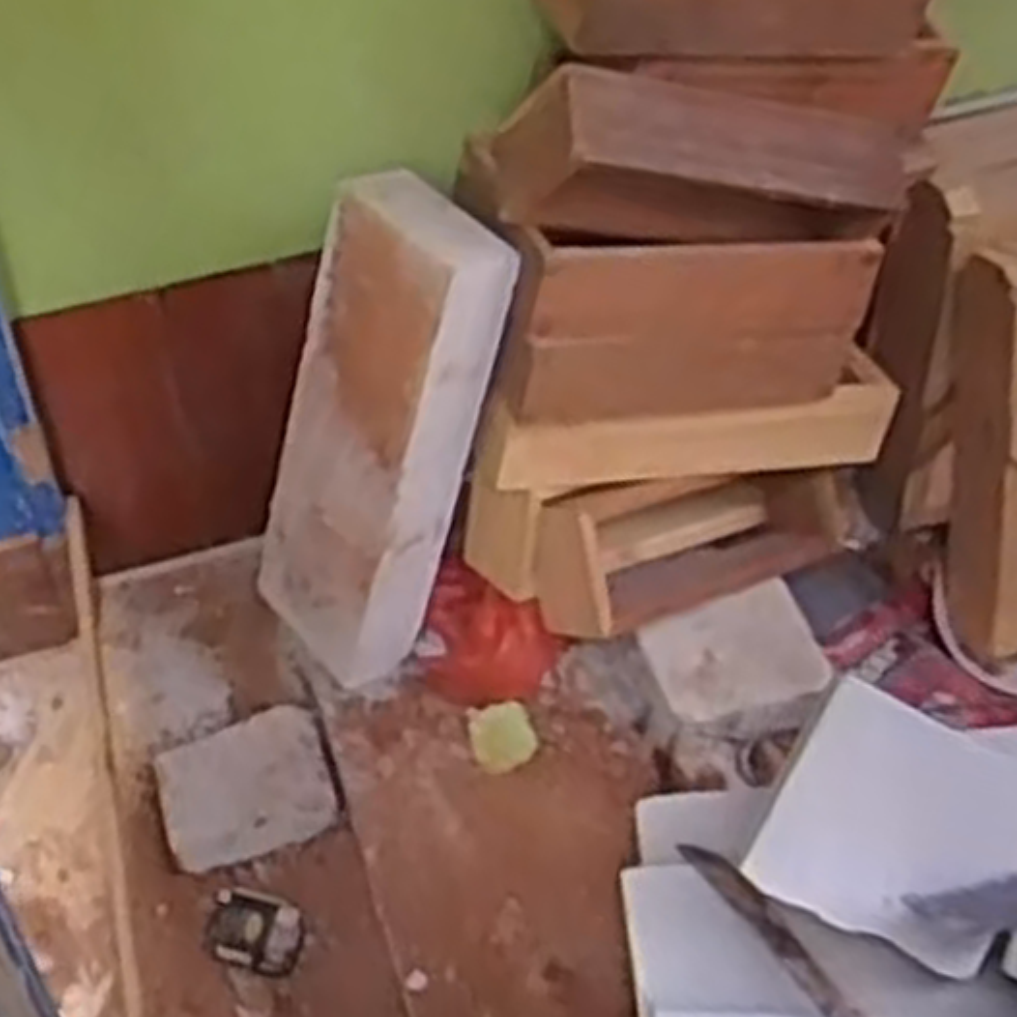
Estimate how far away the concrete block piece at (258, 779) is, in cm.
187.0
